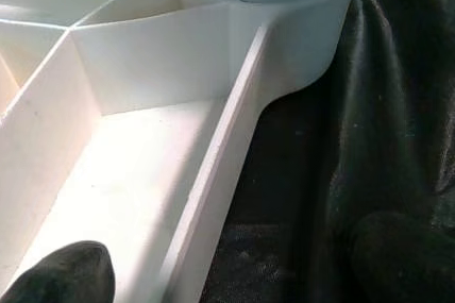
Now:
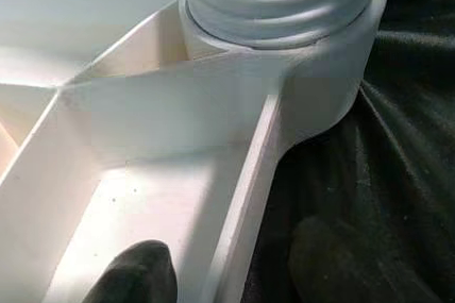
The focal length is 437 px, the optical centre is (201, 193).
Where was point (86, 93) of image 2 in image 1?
[90, 35]
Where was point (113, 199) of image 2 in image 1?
[111, 140]
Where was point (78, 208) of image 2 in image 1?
[80, 145]
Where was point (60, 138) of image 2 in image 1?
[66, 76]
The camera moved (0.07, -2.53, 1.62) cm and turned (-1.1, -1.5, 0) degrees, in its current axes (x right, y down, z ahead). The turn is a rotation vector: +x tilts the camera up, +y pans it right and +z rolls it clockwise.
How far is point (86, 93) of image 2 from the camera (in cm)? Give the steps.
In image 1: (90, 35)
Lens distortion: small
With the camera's turn undone = (90, 35) rotated by (1.1, 1.5, 0) degrees = (101, 26)
Shift in y = 26 - 93 = -67 px
Pixels from centre = 26 - 193 = -167 px
Depth = (focal length * move down - pixels from centre * move ahead) / shift = (437 * (-2.53) - (-167) * 1.62) / (-67) = (-1105.61 - (-270.54)) / (-67) = -835.07 / (-67) = 12.5 cm
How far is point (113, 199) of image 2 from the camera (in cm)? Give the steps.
In image 1: (111, 140)
Lens distortion: small
With the camera's turn undone = (111, 140) rotated by (1.1, 1.5, 0) degrees = (123, 132)
Shift in y = 132 - 199 = -67 px
Pixels from centre = 132 - 193 = -61 px
Depth = (focal length * move down - pixels from centre * move ahead) / shift = (437 * (-2.53) - (-61) * 1.62) / (-67) = (-1105.61 - (-98.82)) / (-67) = -1006.79 / (-67) = 15.0 cm
